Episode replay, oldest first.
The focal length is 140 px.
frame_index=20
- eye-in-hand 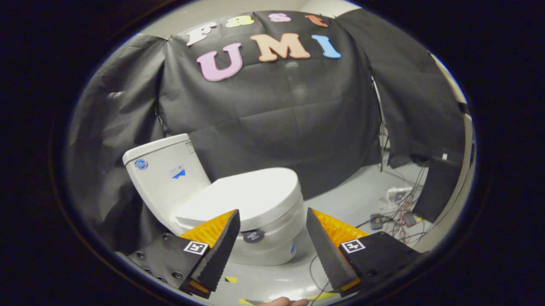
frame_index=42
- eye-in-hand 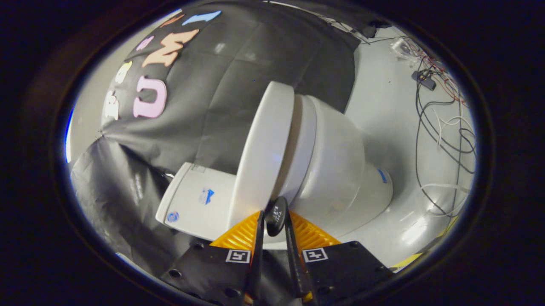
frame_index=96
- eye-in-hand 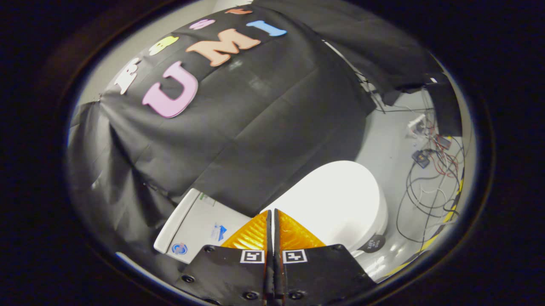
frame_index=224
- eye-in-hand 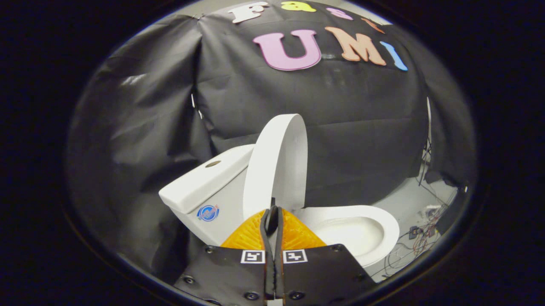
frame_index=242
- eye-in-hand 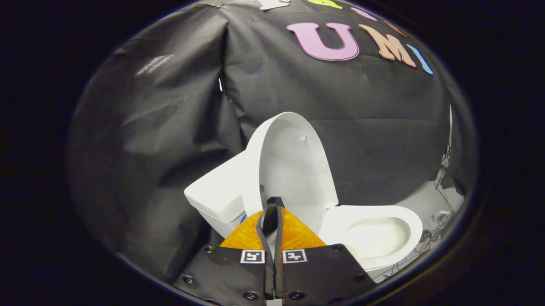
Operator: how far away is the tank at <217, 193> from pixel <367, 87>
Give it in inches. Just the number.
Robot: 25.9
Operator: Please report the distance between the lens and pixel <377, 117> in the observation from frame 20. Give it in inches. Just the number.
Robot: 32.2
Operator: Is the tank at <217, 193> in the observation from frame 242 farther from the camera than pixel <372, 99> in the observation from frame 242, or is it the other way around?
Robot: pixel <372, 99> in the observation from frame 242
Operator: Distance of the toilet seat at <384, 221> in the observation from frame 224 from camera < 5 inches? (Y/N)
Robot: N.
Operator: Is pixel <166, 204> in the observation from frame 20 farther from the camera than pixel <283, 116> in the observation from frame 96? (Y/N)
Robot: N.
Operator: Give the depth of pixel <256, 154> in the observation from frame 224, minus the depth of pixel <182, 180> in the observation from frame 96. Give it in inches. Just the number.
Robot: -17.1
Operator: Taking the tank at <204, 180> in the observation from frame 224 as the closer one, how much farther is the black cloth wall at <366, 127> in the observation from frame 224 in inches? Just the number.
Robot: 12.7
